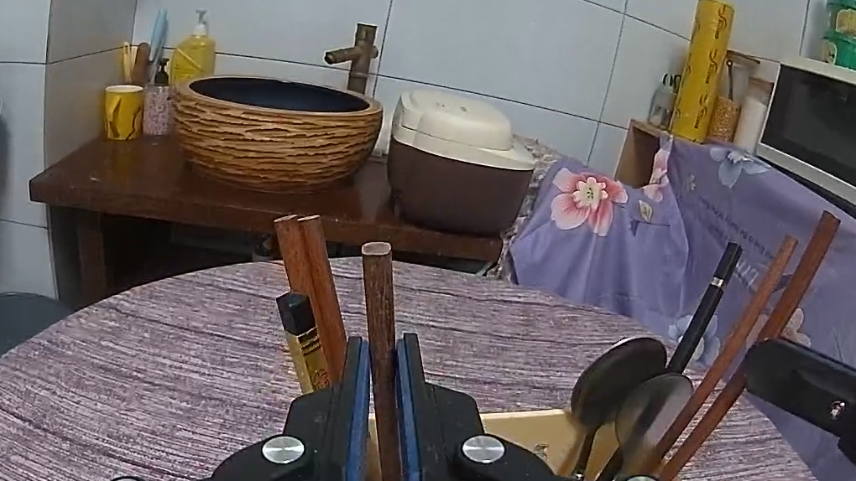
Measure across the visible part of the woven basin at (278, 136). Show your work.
Physical span ~ 33.9 cm
Edge pixels: (173, 126), (374, 146)
Apparent span = sqrt((374 - 173)**2 + (146 - 126)**2) = 202 px
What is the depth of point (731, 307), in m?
0.800
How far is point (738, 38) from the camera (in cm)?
105.7
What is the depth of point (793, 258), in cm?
68.1
